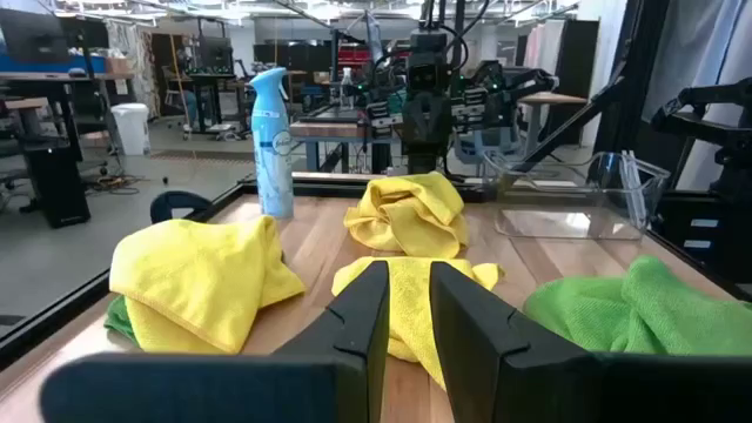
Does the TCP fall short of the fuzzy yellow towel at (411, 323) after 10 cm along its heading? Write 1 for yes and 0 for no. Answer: 1
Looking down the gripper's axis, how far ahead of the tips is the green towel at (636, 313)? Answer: Around 16.8 cm forward.
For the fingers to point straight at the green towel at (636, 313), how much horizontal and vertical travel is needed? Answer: I'd say 20.1 cm to the right and 12.6 cm down.
